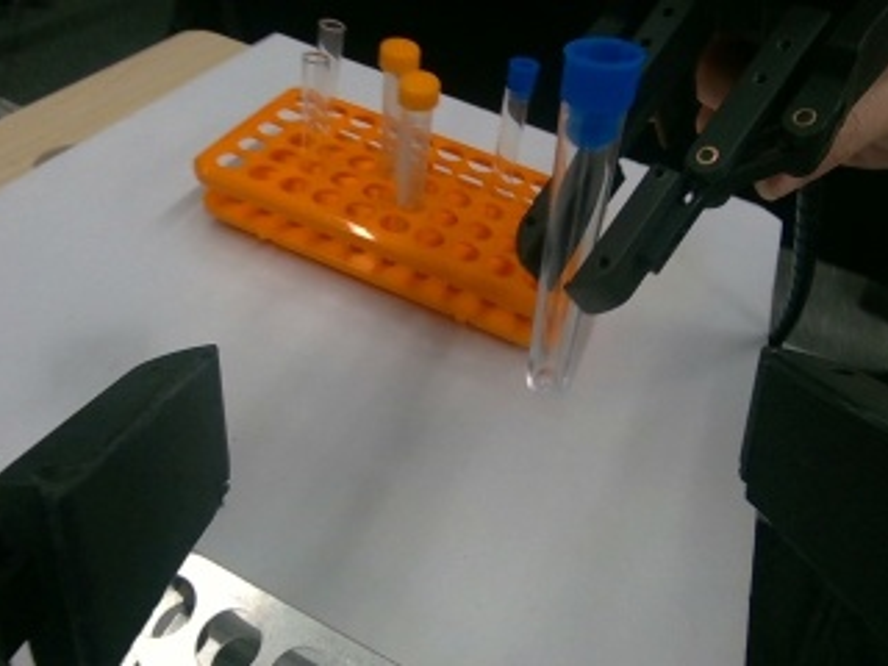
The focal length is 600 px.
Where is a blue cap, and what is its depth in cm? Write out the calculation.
Pixel: (609, 51)
Edge pixels: (561, 88), (633, 94)
Size in the image = sqrt((633 - 561)^2 + (94 - 88)^2) = 72 px
Physical size ≈ 1.5 cm
Depth = focal length * physical size / size in the image = 600 * 1.5 / 72 = 12.5 cm
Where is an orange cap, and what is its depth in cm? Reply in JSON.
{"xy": [398, 59], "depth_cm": 31.6}
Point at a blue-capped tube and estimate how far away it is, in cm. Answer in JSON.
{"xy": [603, 112], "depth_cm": 12.6}
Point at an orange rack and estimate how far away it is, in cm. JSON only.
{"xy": [301, 190], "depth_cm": 37.0}
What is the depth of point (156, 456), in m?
0.073
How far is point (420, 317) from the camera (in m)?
0.370
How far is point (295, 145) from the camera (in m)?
0.401
